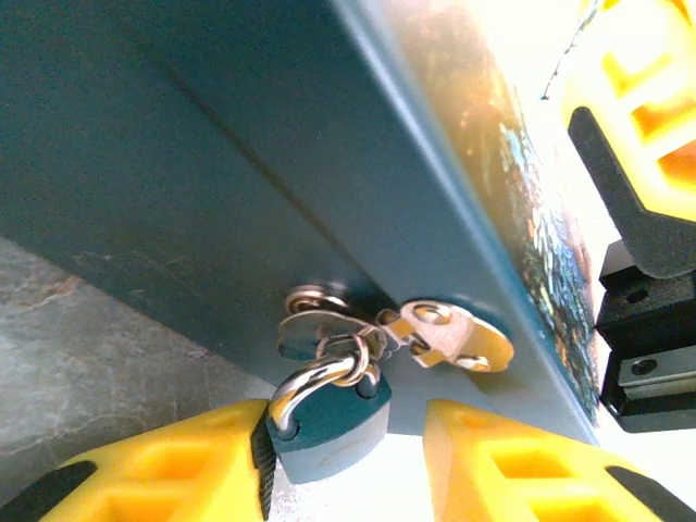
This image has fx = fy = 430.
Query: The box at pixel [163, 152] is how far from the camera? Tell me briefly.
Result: The depth is 2.0 inches.
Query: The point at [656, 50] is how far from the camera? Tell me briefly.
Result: The depth is 3.0 inches.
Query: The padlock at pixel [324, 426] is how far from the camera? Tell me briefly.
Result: The depth is 3.1 inches.
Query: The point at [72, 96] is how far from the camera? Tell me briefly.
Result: The depth is 1.8 inches.
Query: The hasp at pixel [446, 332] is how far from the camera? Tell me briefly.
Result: The depth is 2.8 inches.
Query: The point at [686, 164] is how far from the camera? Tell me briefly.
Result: The depth is 3.2 inches.
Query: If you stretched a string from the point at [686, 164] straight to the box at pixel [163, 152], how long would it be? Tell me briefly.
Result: Just about 3.6 inches.
